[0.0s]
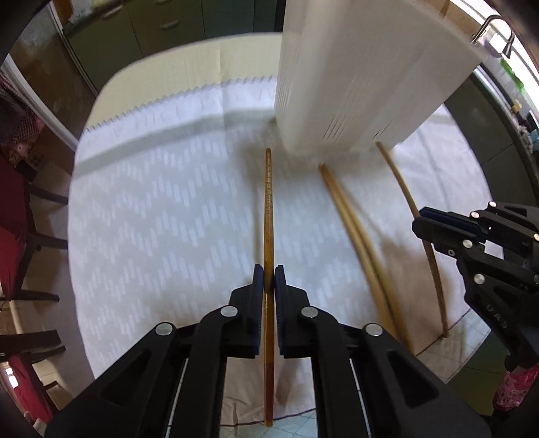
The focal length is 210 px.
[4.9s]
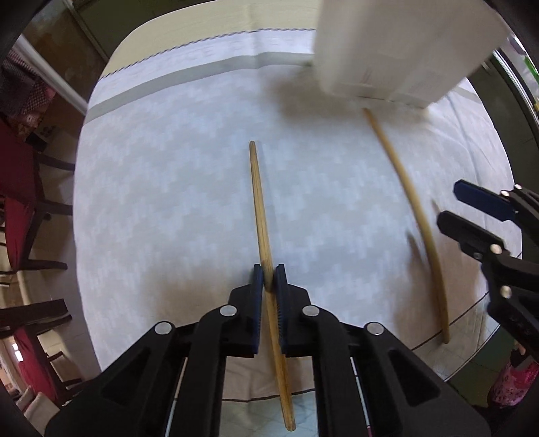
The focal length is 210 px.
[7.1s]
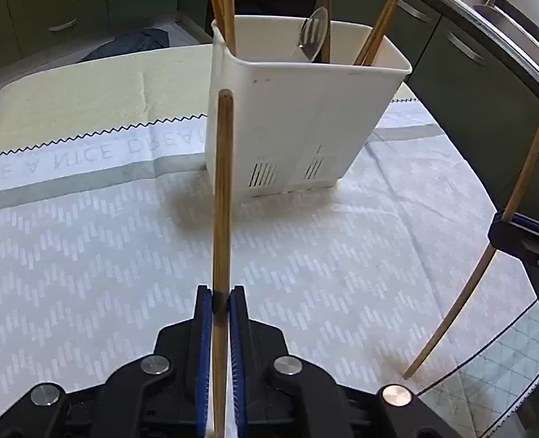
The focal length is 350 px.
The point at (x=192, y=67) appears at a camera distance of 0.418 m.
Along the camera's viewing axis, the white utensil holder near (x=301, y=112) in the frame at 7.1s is 0.241 m out.
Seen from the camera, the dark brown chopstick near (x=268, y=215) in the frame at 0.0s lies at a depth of 0.149 m.
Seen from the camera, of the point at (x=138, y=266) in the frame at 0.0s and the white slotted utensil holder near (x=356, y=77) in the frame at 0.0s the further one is the point at (x=138, y=266) in the frame at 0.0s.
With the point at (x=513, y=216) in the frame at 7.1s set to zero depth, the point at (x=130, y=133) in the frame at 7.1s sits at 0.168 m.
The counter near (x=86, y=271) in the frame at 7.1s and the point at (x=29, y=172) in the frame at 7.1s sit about 0.131 m from each other.
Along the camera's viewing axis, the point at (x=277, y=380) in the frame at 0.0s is 0.132 m out.
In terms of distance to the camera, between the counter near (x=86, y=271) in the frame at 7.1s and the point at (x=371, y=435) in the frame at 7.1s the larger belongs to the counter near (x=86, y=271) in the frame at 7.1s.
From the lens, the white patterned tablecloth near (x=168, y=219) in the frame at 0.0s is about 0.159 m away.
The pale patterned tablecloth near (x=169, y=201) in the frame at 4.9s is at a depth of 0.131 m.
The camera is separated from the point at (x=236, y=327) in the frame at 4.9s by 0.072 m.
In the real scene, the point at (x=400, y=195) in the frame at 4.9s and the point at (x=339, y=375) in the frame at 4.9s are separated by 0.135 m, point to point.
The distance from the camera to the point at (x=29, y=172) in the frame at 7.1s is 0.290 m.
